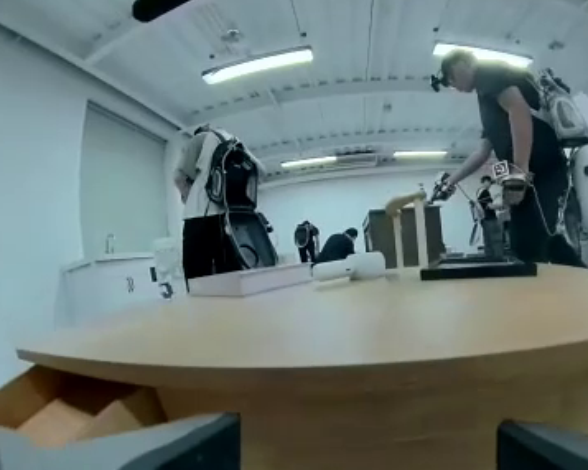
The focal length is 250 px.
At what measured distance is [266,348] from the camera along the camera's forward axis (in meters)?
0.135

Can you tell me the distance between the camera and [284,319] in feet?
0.667

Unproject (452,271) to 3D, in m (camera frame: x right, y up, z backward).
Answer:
(0.203, -0.040, -0.279)

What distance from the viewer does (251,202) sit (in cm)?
173.2

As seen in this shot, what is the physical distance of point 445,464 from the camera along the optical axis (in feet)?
0.302

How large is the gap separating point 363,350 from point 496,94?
1.295 metres

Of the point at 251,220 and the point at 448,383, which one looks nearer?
the point at 448,383

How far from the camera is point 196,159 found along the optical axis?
5.272 feet

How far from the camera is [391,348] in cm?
10.1

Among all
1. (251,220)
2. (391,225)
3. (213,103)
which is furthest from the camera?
(213,103)

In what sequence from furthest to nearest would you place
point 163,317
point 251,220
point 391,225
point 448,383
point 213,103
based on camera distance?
point 213,103, point 251,220, point 391,225, point 163,317, point 448,383

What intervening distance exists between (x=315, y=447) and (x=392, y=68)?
3929 millimetres

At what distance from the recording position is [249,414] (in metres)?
0.145

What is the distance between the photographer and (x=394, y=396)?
0.110m

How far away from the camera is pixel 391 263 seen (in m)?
1.456

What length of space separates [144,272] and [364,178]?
427.6 cm

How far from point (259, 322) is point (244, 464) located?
11.7 cm

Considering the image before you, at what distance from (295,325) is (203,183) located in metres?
1.559

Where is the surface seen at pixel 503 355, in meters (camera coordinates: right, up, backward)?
(0.084, -0.046, -0.069)

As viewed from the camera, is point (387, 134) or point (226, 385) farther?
point (387, 134)

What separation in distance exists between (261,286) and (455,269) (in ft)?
1.015

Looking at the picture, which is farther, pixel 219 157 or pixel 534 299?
pixel 219 157

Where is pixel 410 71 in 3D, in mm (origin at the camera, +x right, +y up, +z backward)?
(1403, 2311, -3015)
